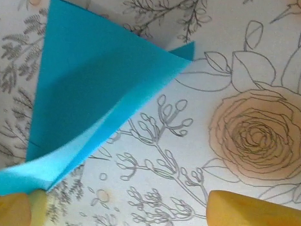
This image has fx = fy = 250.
What translation of the gripper, in its own frame, lands the fingertips on the paper at (x=94, y=76) in mm? Format: JSON Positive means left and up and forward. Answer: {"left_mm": 12, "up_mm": 30, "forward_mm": 62}
